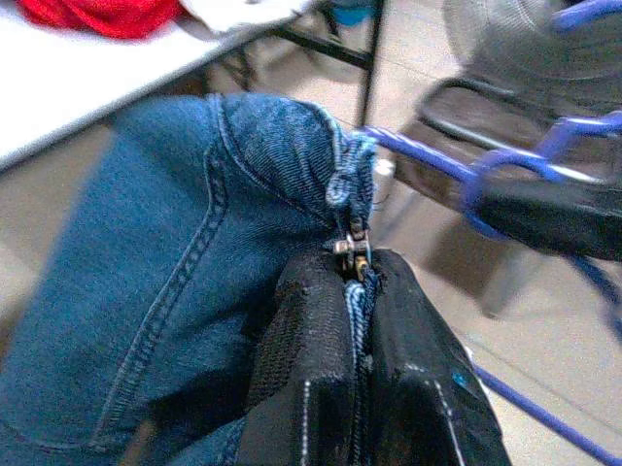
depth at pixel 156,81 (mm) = 409
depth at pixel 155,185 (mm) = 104
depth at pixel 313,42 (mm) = 882
